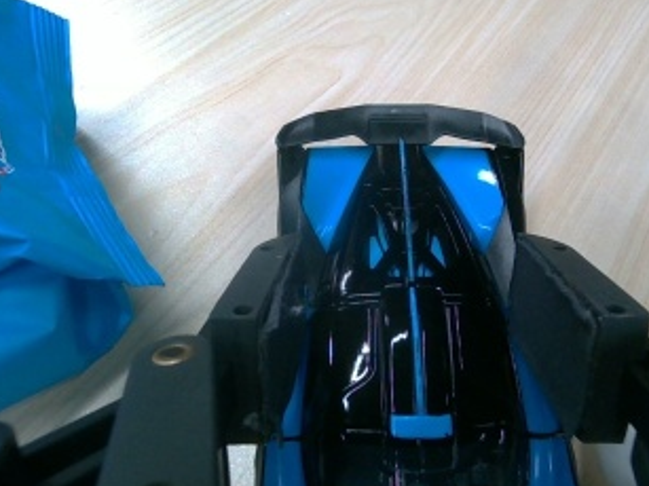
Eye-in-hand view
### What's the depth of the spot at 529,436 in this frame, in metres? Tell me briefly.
0.078 metres, roughly.

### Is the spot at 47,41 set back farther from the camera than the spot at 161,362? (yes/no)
Yes

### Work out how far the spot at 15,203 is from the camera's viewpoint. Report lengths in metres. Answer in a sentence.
It's about 0.100 metres away.

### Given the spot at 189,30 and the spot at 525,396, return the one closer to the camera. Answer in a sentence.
The spot at 525,396 is the nearer one.

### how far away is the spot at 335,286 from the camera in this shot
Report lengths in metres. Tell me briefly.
About 0.092 metres from the camera.

